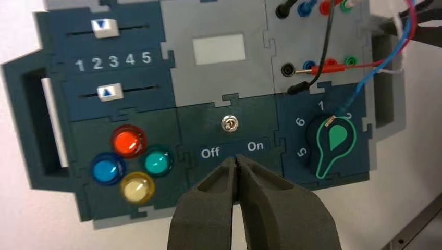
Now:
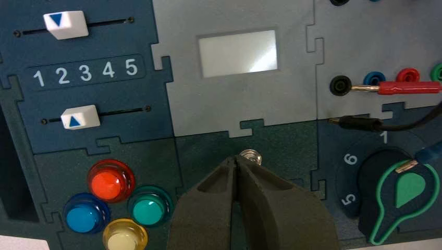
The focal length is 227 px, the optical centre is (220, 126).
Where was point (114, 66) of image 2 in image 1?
[134, 57]
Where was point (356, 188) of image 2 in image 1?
[306, 143]
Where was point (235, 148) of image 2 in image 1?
[220, 114]
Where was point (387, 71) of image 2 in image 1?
[317, 60]
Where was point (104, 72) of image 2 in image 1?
[127, 61]
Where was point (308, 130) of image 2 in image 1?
[269, 101]
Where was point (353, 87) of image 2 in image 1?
[296, 71]
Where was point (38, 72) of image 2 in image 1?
[79, 60]
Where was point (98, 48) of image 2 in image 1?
[124, 44]
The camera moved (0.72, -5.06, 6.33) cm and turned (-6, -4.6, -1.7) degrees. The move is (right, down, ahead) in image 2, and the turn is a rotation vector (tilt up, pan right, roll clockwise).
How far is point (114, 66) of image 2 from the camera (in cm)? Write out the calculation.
Match in image 1: (134, 57)
Lens distortion: small
With the camera's turn undone = (134, 57) rotated by (6, 4.6, 1.7) degrees = (154, 30)
Shift in x = 154 - 114 = 40 px
Pixels from centre = 154 - 220 = -66 px
Depth = (focal length * move right - pixels from centre * move ahead) / shift = (227 * 0.72 - (-66) * 6.33) / 40 = (163.44 - (-417.78)) / 40 = 581.22 / 40 = 14.5 cm
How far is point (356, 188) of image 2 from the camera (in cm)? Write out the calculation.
Match in image 1: (306, 143)
Lens distortion: small
With the camera's turn undone = (306, 143) rotated by (6, 4.6, 1.7) degrees = (327, 122)
Shift in y = 122 - 188 = -66 px
Pixels from centre = 122 - 126 = -4 px
Depth = (focal length * move down - pixels from centre * move ahead) / shift = (227 * (-5.06) - (-4) * 6.33) / (-66) = (-1148.62 - (-25.32)) / (-66) = -1123.3 / (-66) = 17.0 cm
